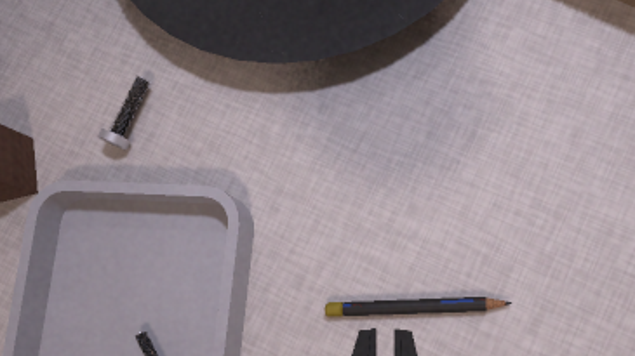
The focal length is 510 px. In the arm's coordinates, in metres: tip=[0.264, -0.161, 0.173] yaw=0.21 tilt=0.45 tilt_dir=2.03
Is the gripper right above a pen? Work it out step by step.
Pen: pixel (413, 306)
Where the gripper would land: (413, 332)
Error right in the image ≈ 0.000 m
Error up in the image ≈ 0.012 m
Image right, in the arm's axes = (cos(yaw), sin(yaw)) = (cos(0.21), sin(0.21)) = (0.978, 0.208)
Image up, in the arm's axes = (-sin(yaw), cos(yaw)) = (-0.208, 0.978)
Move = error right * image right + error up * image up = 0.000 * (0.978, 0.208) + 0.012 * (-0.208, 0.978) = (-0.002, 0.012) m
New position = tip + move = (0.264, -0.161) + (-0.002, 0.012) = (0.262, -0.149) m
Distance to move = sqrt((-0.002)^2 + 0.012^2) = 0.012 m
Lined up (within 0.02 m)? 0.012 < 0.02, so yes
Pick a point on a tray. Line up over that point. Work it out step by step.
Tray: pixel (91, 325)
Where the gripper would land: (413, 332)
Error right in the image ≈ -0.171 m
Error up in the image ≈ 0.003 m
Image right, in the arm's axes = (cos(yaw), sin(yaw)) = (cos(0.21), sin(0.21)) = (0.978, 0.208)
Image up, in the arm's axes = (-sin(yaw), cos(yaw)) = (-0.208, 0.978)
Move = error right * image right + error up * image up = -0.171 * (0.978, 0.208) + 0.003 * (-0.208, 0.978) = (-0.168, -0.033) m
New position = tip + move = (0.264, -0.161) + (-0.168, -0.033) = (0.096, -0.194) m
Distance to move = sqrt((-0.168)^2 + (-0.033)^2) = 0.171 m
Lined up to begin with (within 0.02 m)? 0.171 >= 0.02, so no
